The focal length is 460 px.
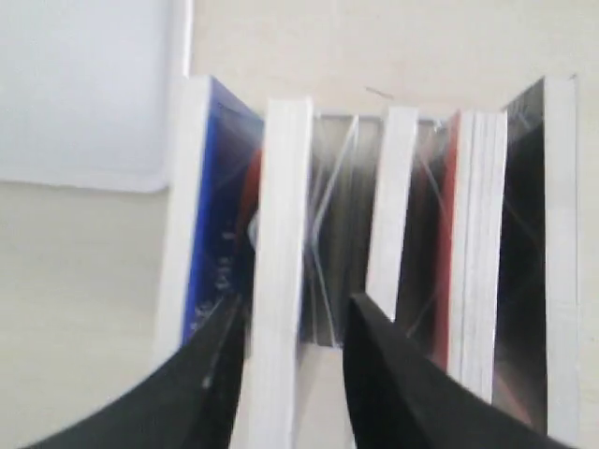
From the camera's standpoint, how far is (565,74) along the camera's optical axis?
36.0 centimetres

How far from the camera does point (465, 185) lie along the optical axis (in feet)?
0.549

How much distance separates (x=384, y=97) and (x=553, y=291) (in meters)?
0.249

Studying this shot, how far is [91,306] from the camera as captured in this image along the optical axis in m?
0.421

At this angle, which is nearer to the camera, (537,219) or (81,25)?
(537,219)

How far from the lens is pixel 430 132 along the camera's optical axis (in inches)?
14.63

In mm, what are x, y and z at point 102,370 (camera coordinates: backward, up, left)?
(-417, -149, 175)

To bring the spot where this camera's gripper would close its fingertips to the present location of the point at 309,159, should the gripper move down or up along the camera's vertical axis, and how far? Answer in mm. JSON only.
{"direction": "up", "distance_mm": 50}

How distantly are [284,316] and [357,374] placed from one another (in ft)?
0.279

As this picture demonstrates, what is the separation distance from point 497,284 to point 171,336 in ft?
0.419

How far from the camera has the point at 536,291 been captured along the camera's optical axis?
0.562 ft

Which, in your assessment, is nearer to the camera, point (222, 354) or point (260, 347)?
point (222, 354)

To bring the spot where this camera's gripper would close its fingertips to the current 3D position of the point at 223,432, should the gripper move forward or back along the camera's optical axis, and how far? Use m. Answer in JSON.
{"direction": "back", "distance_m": 0.032}

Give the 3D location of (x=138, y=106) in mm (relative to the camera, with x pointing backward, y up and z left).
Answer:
(-414, 88, 142)

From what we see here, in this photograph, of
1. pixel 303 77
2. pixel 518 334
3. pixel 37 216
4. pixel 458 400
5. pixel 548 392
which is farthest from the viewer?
pixel 37 216

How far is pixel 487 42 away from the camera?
36.9 centimetres

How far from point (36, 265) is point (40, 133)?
0.122 metres

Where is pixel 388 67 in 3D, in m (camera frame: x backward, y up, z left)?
(-0.381, 0.113, -0.075)

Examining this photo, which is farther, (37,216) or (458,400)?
(37,216)

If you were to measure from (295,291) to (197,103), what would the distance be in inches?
3.34

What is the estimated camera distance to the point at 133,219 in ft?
1.362

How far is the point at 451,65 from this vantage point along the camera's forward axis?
0.373 meters

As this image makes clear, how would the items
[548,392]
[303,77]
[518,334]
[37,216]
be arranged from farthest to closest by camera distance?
[37,216]
[303,77]
[518,334]
[548,392]

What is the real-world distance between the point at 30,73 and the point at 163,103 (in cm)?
13.5

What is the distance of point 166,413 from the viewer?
0.067 m

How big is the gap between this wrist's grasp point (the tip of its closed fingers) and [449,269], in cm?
7.5

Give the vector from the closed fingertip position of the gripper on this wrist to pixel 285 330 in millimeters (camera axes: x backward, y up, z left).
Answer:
(-61, -17, 4)
